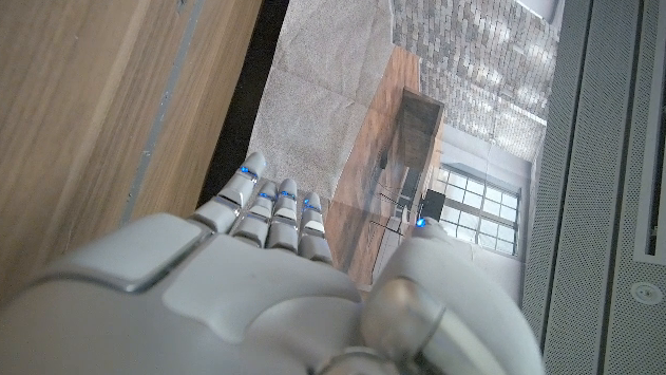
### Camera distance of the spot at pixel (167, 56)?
approx. 23.5cm

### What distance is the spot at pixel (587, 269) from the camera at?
approx. 104.5cm

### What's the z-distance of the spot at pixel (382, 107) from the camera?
approx. 56.5cm

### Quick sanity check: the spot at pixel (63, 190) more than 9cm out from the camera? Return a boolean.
true

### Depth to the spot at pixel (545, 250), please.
approx. 119.5cm

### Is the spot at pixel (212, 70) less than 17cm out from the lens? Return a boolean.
false

